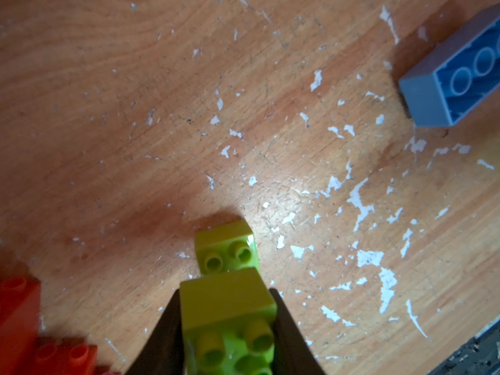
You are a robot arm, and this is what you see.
Input: Measure the gap from the fingertips to the lime brick at <232, 335>. (Unit: inches)
Output: 1.1 inches
